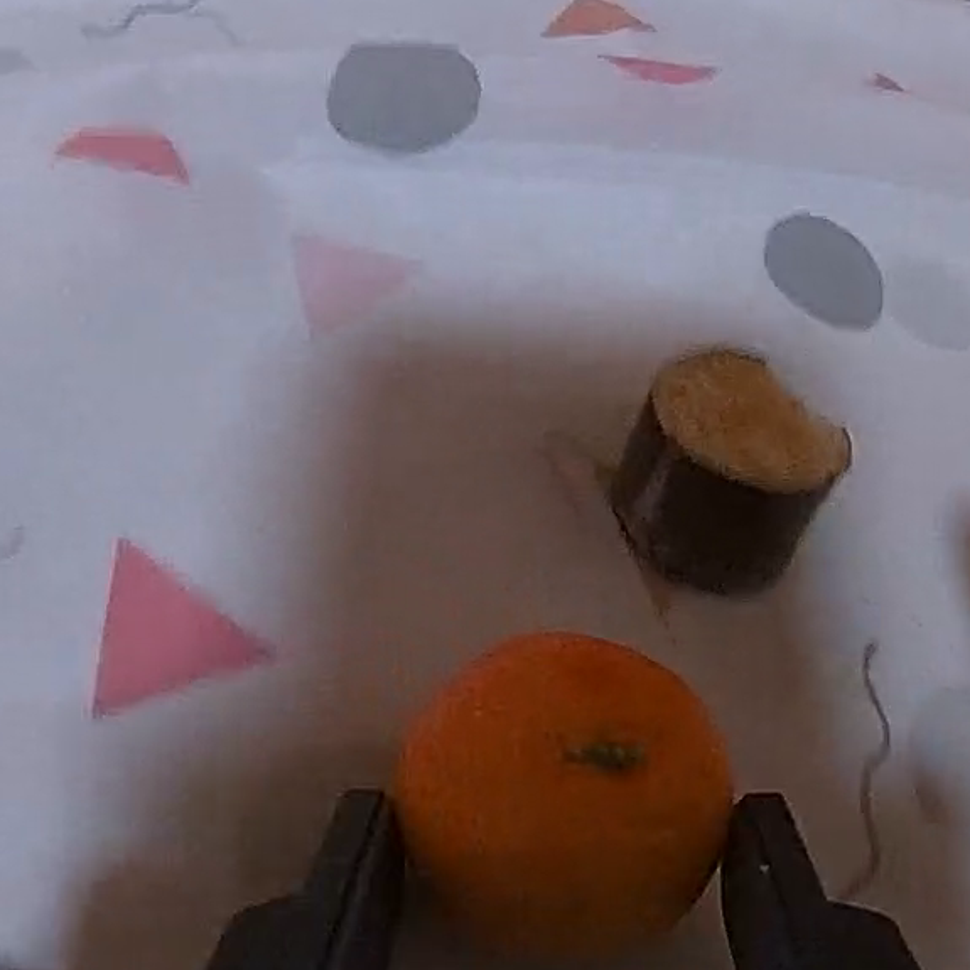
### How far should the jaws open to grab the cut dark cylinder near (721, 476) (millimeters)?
Around 31 mm

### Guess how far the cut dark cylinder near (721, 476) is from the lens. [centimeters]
Around 15.1 cm

